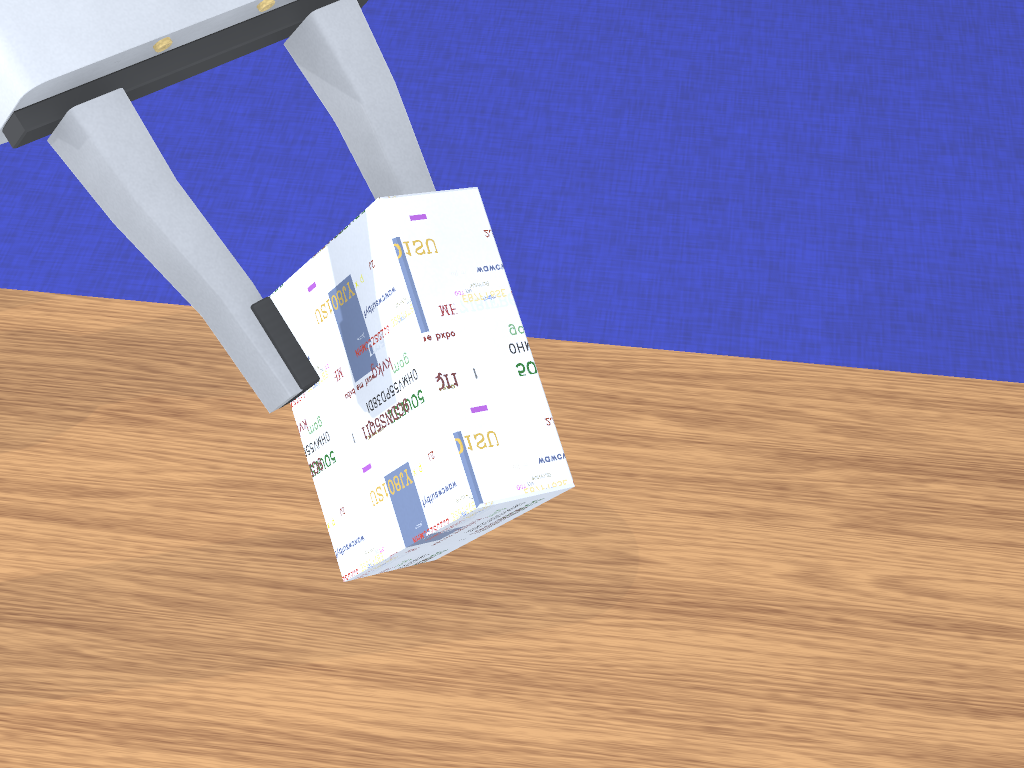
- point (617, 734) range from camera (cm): 82.8
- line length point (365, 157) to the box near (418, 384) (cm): 8.3
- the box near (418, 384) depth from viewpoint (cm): 46.0
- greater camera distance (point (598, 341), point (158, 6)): point (598, 341)
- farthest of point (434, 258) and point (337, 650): point (337, 650)
